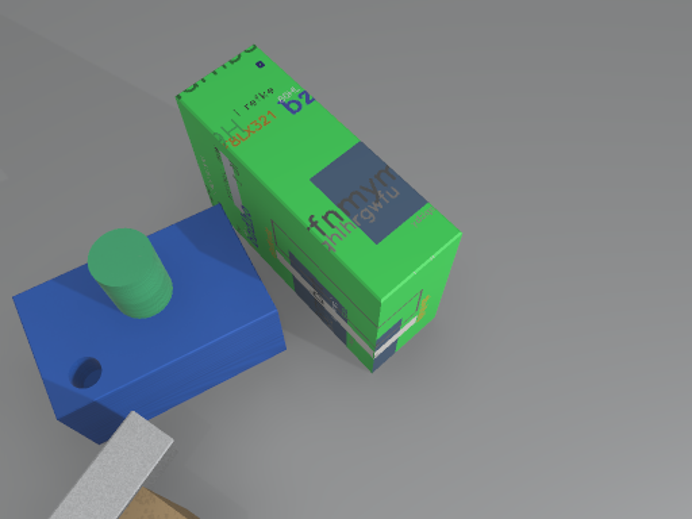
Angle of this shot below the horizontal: 65 deg
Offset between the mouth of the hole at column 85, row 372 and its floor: 0.016 metres
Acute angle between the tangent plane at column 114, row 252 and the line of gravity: 90 deg
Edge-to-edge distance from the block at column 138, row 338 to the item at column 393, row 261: 0.008 metres
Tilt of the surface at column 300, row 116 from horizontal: 0 deg
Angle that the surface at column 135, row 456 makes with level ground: 14 deg
